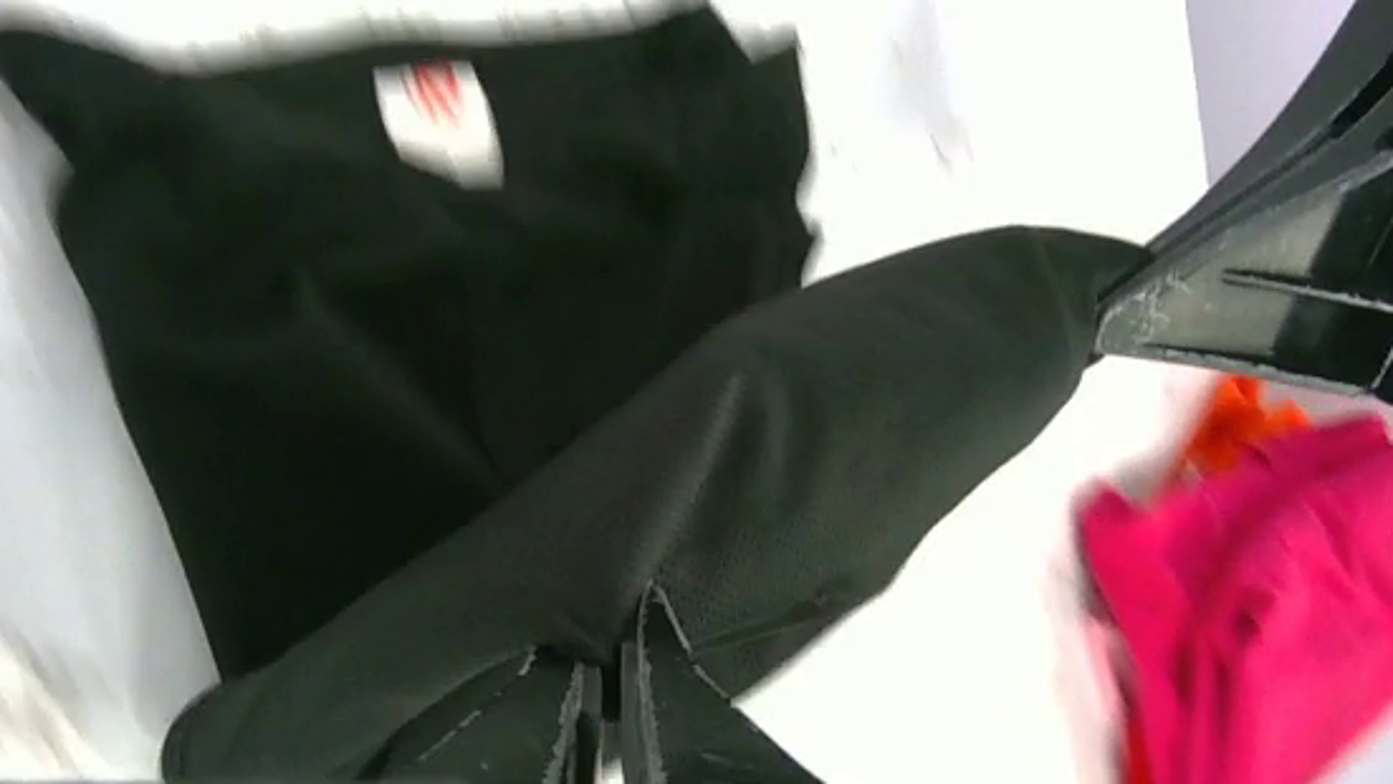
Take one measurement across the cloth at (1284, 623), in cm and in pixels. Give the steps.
Real span ≈ 18.3 cm
Edges: (1240, 469), (1327, 771)
Apparent span = √((1327 - 1240)² + (771 - 469)²) = 314 px
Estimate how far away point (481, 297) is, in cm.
26.2
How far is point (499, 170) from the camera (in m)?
0.27
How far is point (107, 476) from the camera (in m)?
0.21
